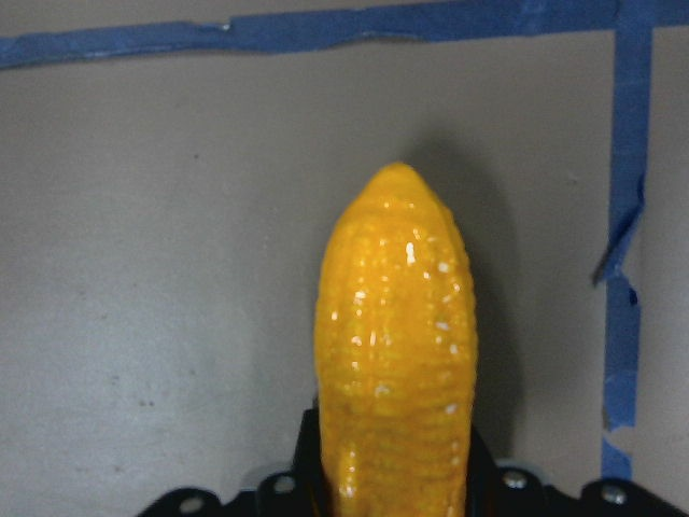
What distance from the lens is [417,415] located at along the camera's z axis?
10.9cm

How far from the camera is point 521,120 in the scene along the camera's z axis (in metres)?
0.134

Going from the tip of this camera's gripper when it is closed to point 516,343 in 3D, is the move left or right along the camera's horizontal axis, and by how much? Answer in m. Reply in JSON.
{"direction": "right", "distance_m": 0.038}

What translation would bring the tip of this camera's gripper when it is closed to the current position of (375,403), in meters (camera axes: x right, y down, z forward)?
(-0.006, -0.028, -0.051)

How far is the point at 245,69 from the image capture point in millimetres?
132

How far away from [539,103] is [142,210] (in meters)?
0.113

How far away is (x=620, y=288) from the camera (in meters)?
0.143

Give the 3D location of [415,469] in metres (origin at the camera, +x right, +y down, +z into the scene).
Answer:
(0.014, 0.047, 0.110)

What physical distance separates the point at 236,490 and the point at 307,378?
0.045 metres

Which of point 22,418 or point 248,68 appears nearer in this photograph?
point 248,68

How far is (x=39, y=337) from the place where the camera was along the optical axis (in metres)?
0.148

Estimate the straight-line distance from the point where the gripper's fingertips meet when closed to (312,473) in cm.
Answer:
4.5

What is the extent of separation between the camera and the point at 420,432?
0.110m

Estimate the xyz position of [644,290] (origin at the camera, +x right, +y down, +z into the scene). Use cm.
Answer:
(8.4, 1.0, 14.3)

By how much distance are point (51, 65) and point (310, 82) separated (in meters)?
0.070

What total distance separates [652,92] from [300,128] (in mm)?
95

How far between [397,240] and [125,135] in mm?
82

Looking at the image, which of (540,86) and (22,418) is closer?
(540,86)

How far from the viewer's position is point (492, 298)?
14.4 centimetres

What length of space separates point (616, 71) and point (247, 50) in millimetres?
98

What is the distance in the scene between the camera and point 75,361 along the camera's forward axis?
5.89 inches

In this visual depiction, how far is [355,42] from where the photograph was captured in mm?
130

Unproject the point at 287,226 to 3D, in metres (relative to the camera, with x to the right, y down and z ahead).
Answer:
(-0.018, -0.008, 0.141)
